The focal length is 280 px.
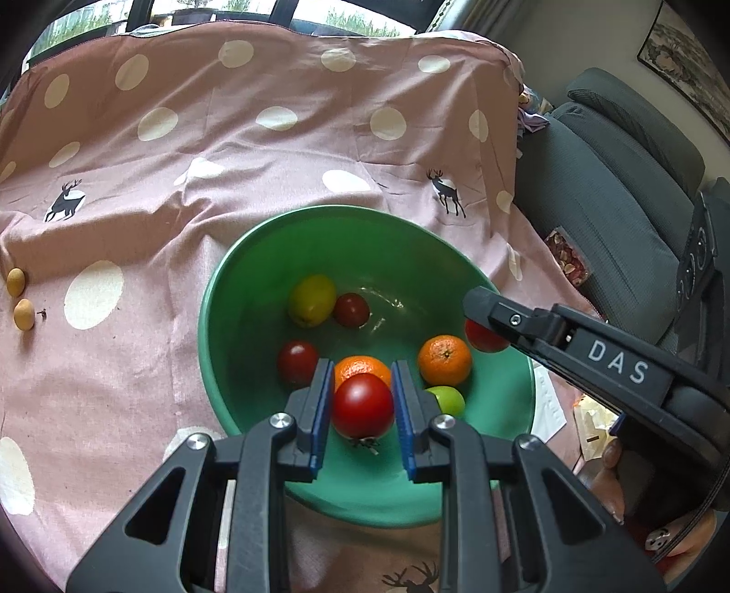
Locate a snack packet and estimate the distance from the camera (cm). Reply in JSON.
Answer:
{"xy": [568, 262], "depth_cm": 45.5}

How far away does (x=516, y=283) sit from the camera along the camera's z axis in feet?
1.36

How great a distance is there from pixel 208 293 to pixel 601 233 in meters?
0.71

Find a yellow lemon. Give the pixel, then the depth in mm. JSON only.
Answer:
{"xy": [313, 299], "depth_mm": 198}

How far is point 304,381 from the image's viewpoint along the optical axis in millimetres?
175

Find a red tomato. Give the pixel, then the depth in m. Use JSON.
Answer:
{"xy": [363, 406], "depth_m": 0.106}

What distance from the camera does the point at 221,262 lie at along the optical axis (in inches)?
5.01

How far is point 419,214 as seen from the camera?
15.32 inches

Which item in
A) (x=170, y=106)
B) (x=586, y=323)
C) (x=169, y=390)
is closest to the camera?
(x=586, y=323)

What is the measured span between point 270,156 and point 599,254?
0.66 m

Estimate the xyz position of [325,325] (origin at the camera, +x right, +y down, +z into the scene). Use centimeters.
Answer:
(-3.2, 2.1, 21.7)

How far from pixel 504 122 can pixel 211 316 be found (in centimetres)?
64.0

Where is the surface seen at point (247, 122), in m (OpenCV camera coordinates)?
(-0.184, -0.275, 0.345)

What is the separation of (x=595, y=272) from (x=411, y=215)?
1.444 ft

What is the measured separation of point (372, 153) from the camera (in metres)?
0.43

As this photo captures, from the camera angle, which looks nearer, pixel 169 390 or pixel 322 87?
pixel 169 390

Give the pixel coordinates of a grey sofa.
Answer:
(630,192)

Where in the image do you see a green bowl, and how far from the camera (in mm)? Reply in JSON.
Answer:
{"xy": [228, 292], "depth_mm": 138}

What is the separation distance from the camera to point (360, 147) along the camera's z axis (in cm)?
42.4

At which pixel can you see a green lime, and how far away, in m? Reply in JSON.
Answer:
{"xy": [450, 402], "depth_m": 0.180}

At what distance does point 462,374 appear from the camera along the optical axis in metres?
0.20

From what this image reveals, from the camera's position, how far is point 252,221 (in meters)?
0.22

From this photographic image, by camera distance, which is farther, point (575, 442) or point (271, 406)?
point (575, 442)
